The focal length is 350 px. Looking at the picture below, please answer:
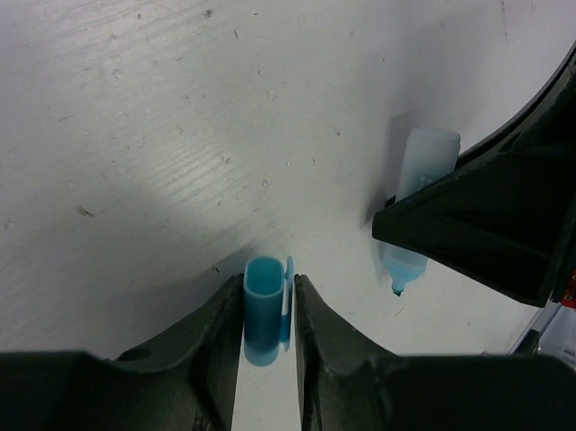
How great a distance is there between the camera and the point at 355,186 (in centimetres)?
17.9

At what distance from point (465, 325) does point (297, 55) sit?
313 mm

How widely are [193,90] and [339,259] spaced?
113 mm

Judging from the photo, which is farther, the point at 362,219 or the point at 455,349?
the point at 455,349

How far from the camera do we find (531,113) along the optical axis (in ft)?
0.426

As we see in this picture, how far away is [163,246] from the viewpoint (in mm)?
126

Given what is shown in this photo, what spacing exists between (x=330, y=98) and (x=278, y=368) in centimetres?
13.6

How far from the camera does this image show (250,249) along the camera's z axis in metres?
0.150

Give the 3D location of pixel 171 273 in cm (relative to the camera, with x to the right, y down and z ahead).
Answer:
(-4.3, 2.2, 13.1)

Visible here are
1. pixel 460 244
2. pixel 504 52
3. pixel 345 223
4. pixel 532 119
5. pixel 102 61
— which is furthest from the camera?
pixel 504 52

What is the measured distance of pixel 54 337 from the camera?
112mm

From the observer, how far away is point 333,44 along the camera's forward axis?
14.5 cm

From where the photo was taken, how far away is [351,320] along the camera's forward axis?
213 mm

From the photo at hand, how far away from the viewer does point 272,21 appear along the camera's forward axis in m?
0.126

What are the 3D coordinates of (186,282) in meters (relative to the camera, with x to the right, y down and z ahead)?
(-0.039, 0.026, 0.135)

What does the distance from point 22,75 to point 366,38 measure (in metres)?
0.129

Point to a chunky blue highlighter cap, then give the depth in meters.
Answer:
(263, 302), 0.123 meters

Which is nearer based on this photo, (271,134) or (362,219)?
(271,134)
